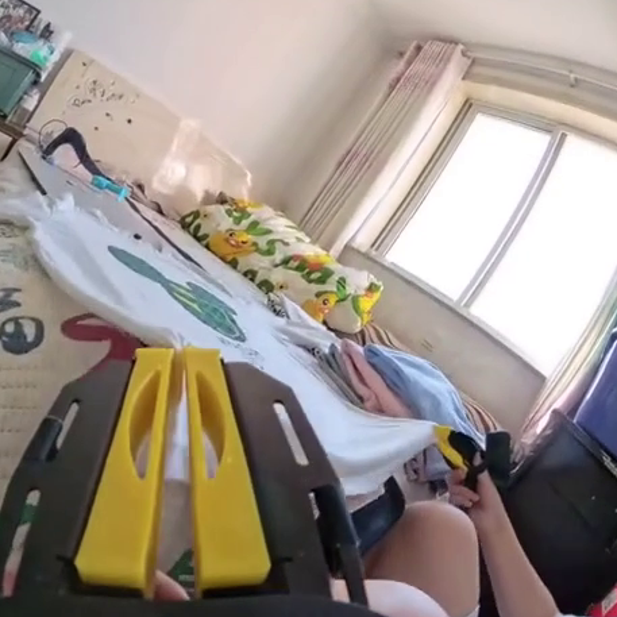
### Determine whether point (494, 240) is positioned at a distance of less than 500 centimetres from the camera. (Y/N)
Y

### Camera distance of point (305, 33)? Roughly is fine. Don't use digits.
two hundred eighty-three centimetres

### Does point (316, 50) or point (3, 114) sit farther from the camera?
point (316, 50)

### Range to point (425, 143)? Roughly is fine. Don't use digits.
three hundred one centimetres

